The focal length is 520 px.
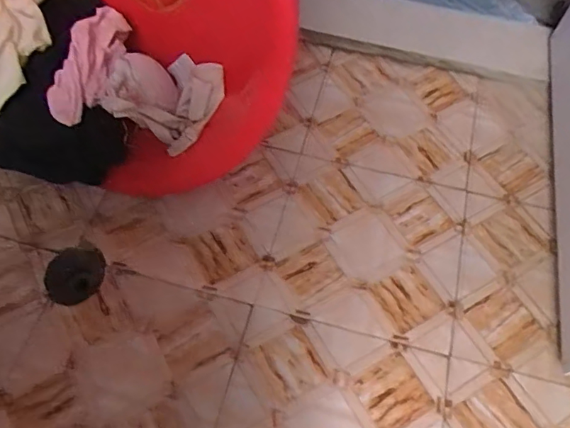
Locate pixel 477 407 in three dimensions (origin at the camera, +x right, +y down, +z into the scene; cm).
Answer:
(26.8, 27.0, 71.9)

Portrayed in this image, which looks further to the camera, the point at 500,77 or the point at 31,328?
the point at 500,77

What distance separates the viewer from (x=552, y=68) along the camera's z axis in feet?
3.288

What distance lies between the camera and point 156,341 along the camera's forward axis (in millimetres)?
745

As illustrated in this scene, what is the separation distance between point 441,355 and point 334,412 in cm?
17.8

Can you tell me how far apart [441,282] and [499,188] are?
219 mm

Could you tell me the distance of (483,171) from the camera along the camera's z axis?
3.019ft

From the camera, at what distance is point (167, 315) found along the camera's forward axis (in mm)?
767

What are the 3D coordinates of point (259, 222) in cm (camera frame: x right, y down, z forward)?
(-4.3, 1.5, 85.4)

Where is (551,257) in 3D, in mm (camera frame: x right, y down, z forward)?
(427, 70, 828)

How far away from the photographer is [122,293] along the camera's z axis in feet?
2.572

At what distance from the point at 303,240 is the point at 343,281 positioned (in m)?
0.093

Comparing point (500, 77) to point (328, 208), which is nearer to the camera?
point (328, 208)

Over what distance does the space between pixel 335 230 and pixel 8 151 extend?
1.751ft

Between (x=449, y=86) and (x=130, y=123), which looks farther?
(x=449, y=86)

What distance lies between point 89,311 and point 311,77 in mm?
603

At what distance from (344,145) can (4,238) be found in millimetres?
593

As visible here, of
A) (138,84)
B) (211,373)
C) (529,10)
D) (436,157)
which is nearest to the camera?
(211,373)

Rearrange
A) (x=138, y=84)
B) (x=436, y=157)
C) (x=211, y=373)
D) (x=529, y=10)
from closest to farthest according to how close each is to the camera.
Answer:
1. (x=211, y=373)
2. (x=138, y=84)
3. (x=436, y=157)
4. (x=529, y=10)

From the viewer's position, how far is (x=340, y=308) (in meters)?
0.783

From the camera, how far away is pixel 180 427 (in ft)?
2.275

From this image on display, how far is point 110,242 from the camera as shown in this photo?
0.832 m

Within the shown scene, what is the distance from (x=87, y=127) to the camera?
2.587ft
